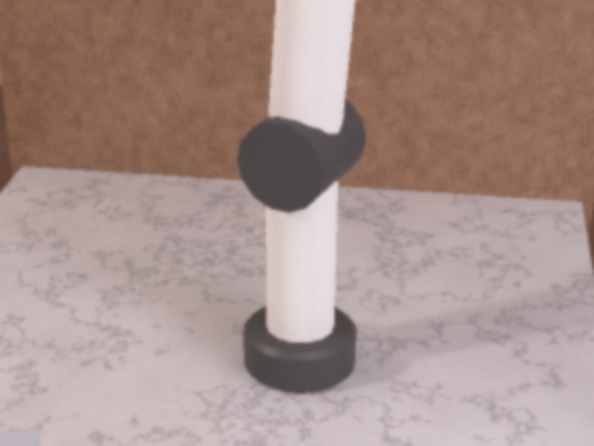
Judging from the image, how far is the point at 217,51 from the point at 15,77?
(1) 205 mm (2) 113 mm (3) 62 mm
1
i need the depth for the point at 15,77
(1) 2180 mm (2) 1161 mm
2
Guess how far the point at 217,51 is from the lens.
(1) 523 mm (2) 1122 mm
2
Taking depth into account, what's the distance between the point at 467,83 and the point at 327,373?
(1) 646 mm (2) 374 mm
2
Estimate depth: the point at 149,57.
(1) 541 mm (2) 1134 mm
2
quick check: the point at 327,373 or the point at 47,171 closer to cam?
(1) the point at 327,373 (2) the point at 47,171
1
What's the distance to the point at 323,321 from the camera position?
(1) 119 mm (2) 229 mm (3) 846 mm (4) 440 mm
3
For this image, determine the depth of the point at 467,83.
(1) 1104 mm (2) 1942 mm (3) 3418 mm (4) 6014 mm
1
